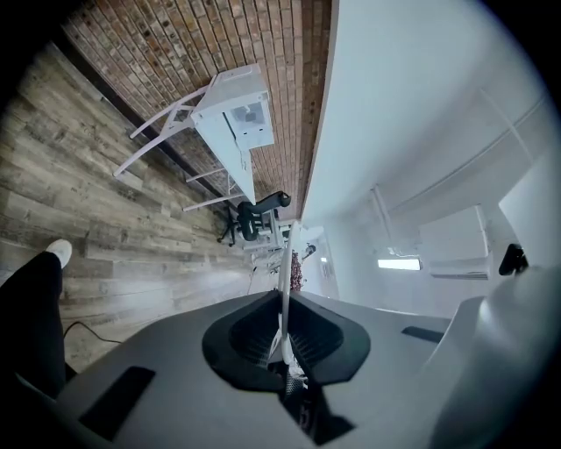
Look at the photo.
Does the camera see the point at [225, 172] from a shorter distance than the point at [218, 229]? Yes
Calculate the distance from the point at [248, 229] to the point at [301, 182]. 1.06 m
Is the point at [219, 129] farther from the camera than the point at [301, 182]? No
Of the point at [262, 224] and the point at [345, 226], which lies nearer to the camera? The point at [262, 224]
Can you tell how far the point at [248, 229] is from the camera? 1.80 m
